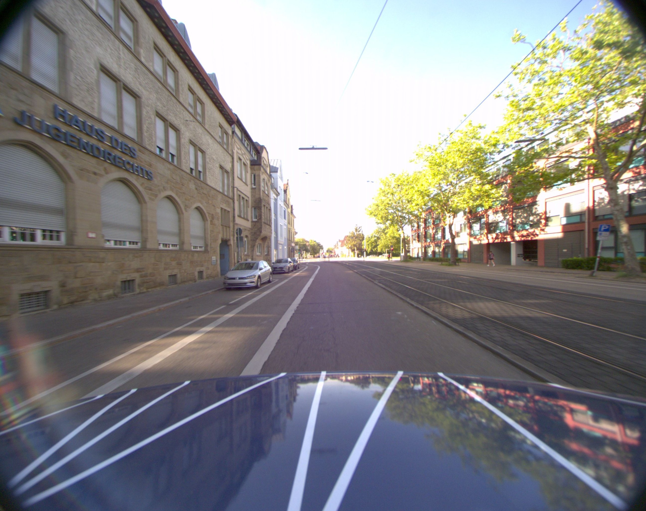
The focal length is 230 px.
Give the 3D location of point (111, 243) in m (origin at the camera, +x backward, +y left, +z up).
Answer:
(-8.85, 8.30, 0.57)

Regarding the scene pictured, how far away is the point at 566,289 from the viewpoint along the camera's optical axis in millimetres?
9338

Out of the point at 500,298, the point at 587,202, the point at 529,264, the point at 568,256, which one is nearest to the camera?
the point at 500,298

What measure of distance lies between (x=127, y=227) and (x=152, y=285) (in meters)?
2.74

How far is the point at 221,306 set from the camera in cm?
818

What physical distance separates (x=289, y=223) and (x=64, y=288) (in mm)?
41872

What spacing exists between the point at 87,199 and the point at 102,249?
177cm

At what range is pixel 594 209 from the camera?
57.6 ft

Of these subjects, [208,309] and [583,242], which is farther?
[583,242]

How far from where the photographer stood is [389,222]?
48.0 meters

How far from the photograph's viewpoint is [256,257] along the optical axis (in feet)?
83.1

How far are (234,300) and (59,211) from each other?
19.8ft

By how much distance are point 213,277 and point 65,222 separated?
9.30 m

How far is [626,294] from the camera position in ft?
26.8

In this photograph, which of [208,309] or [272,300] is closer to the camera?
[208,309]

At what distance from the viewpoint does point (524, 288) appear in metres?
9.20

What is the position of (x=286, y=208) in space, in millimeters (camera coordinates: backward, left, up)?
(-44311, 7300, 9697)

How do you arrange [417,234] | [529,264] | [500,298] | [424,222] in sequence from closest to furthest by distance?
[500,298] < [529,264] < [424,222] < [417,234]

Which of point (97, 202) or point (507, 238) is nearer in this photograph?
point (97, 202)

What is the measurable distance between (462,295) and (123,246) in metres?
13.3

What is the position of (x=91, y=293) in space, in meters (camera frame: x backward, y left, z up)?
(-7.79, 7.99, -1.20)

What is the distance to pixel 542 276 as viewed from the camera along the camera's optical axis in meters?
14.6

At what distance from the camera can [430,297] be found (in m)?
7.65
